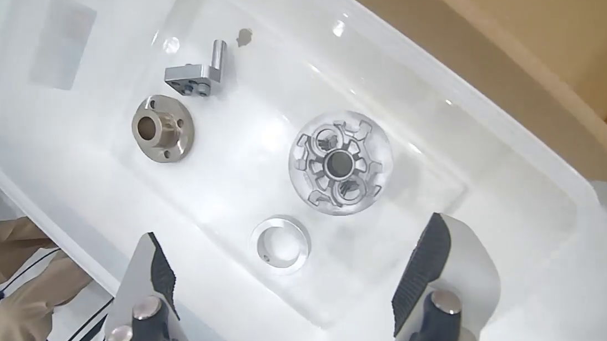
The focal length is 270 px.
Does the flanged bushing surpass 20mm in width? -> yes
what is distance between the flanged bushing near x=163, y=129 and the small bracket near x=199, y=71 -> roughly 57mm
